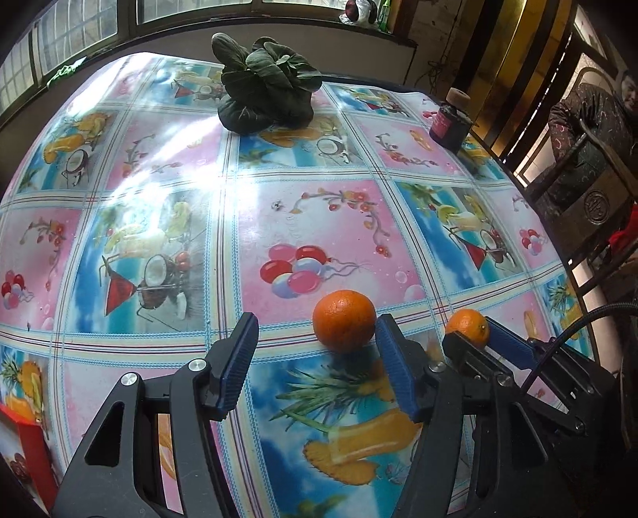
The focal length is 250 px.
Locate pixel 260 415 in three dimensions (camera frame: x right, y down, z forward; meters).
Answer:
(-0.031, 0.085, 0.113)

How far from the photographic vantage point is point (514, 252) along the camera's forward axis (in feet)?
0.696

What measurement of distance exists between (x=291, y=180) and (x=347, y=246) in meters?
0.081

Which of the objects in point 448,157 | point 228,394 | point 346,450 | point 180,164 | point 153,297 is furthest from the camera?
point 448,157

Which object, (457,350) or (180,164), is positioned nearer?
(457,350)

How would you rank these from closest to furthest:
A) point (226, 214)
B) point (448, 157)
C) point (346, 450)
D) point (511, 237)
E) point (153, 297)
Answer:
1. point (346, 450)
2. point (153, 297)
3. point (226, 214)
4. point (511, 237)
5. point (448, 157)

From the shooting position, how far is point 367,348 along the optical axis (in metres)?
0.143

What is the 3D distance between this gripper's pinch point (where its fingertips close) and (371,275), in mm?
61

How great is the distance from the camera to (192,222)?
171mm

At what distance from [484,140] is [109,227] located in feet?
5.006

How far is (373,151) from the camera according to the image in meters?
0.258

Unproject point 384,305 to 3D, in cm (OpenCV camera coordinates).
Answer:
(4.6, 3.0, 15.9)

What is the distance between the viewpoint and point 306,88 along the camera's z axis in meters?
0.261

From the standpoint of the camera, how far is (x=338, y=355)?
138 mm

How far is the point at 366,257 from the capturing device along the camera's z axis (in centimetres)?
17.7

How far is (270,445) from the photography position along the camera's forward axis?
105 mm

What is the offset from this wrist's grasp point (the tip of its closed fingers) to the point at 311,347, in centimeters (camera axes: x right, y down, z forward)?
(-0.2, 1.6, 0.8)

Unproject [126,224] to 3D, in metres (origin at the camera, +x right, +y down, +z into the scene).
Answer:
(-0.160, -0.030, 0.161)

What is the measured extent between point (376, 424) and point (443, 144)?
0.367 meters

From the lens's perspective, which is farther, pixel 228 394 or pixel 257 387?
pixel 257 387

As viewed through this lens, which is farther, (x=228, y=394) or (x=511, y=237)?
(x=511, y=237)

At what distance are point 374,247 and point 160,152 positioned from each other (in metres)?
0.241

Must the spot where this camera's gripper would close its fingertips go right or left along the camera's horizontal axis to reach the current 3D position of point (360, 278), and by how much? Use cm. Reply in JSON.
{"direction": "right", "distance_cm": 3.0}

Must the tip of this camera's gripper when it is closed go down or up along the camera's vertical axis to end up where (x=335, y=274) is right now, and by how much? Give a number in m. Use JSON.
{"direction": "up", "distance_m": 0.025}

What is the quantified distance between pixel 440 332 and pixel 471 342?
0.037 meters

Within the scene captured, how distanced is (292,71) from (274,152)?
0.449 ft

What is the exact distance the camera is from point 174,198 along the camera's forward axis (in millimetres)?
181
